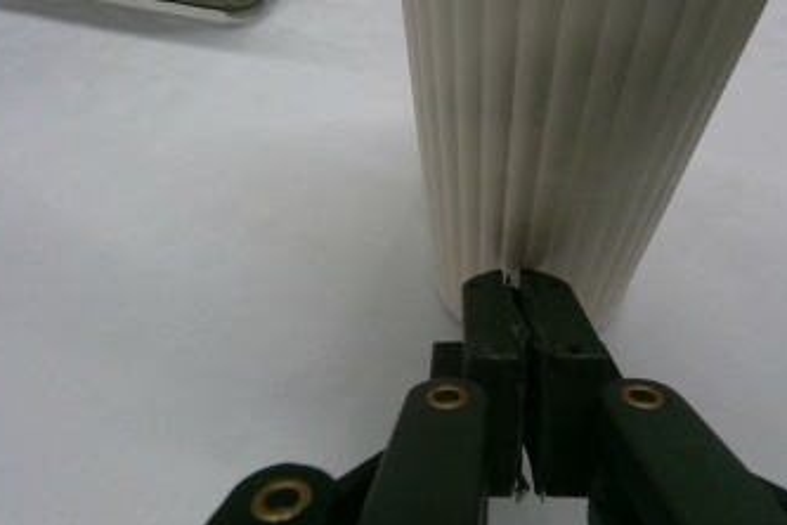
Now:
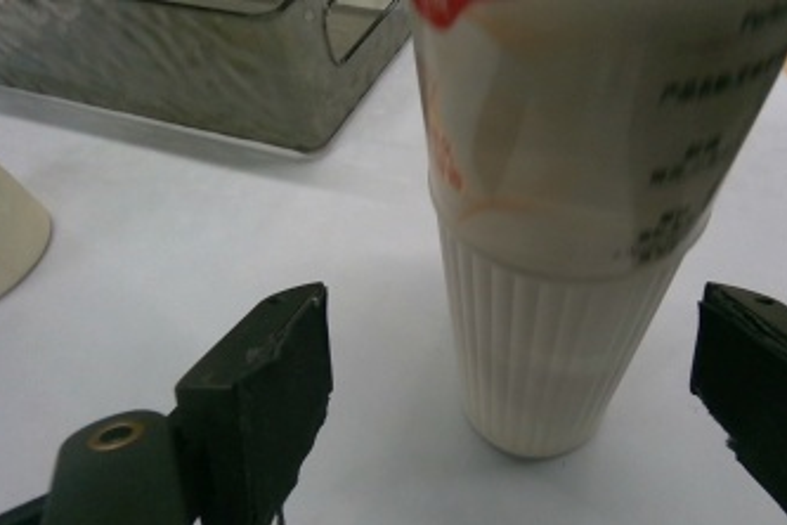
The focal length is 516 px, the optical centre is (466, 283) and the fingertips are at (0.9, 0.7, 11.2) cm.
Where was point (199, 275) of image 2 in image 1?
[92, 153]
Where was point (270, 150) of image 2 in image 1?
[188, 14]
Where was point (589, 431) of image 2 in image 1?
[612, 312]
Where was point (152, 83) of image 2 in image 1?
out of view
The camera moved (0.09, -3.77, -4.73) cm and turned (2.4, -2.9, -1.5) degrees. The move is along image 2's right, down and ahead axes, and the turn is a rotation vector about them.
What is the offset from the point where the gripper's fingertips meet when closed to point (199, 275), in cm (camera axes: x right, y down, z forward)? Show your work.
Match in image 1: (92, 153)
Lens distortion: small
Without the rotation = (92, 153) rotated by (-2.4, 2.9, 1.5) degrees = (137, 171)
Shift in y = 171 - 275 = -104 px
Pixels from centre = 171 - 283 = -112 px
Depth = (focal length · move down - pixels from centre · move ahead) / shift = (516 · (-3.77) - (-112) · (-4.73)) / (-104) = (-1945.32 - 529.76) / (-104) = -2475.08 / (-104) = 23.8 cm
Right of the camera = (x - centre x) · depth / focal length = (199 - 466) · 23.8 / 516 = -12.3 cm
Down from the camera = (y - centre y) · depth / focal length = (275 - 283) · 23.8 / 516 = -0.4 cm
Offset = (right, down, depth) - fingertips = (-12.3, -0.4, 23.8) - (0.9, 0.7, 11.2) = (-13.2, -1.1, 12.6) cm
If I closed now, would that point be between the fingertips? no
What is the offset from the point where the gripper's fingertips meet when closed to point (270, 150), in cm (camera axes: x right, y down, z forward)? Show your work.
Match in image 1: (188, 14)
Lens distortion: small
Without the rotation = (188, 14) rotated by (-2.4, 2.9, 1.5) degrees = (233, 41)
Shift in y = 41 - 150 = -109 px
Pixels from centre = 41 - 283 = -242 px
Depth = (focal length · move down - pixels from centre · move ahead) / shift = (516 · (-3.77) - (-242) · (-4.73)) / (-109) = (-1945.32 - 1144.66) / (-109) = -3089.98 / (-109) = 28.3 cm
Right of the camera = (x - centre x) · depth / focal length = (270 - 466) · 28.3 / 516 = -10.7 cm
Down from the camera = (y - centre y) · depth / focal length = (150 - 283) · 28.3 / 516 = -7.3 cm
Offset = (right, down, depth) - fingertips = (-10.7, -7.3, 28.3) - (0.9, 0.7, 11.2) = (-11.6, -8.0, 17.1) cm
If I closed now, would that point be between the fingertips? no
